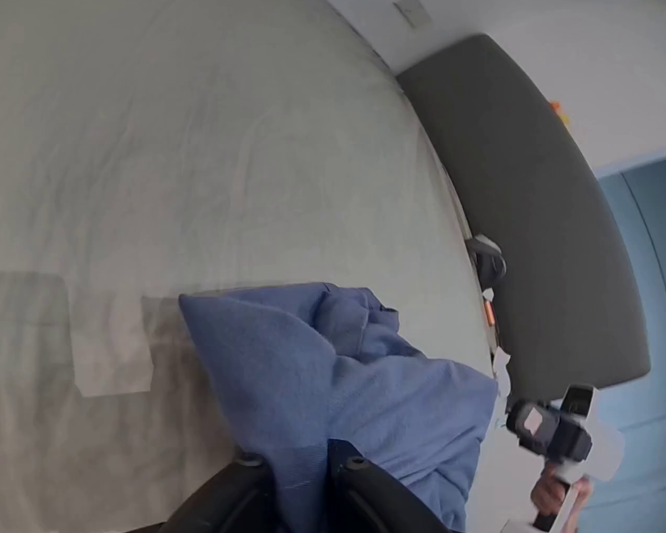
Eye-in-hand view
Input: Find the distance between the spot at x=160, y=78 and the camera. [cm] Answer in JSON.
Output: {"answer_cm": 16}
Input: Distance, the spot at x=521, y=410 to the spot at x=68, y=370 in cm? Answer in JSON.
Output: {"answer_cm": 33}
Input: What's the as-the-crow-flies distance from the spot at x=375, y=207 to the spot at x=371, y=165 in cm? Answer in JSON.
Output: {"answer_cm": 9}
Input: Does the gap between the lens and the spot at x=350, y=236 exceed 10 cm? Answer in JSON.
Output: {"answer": true}
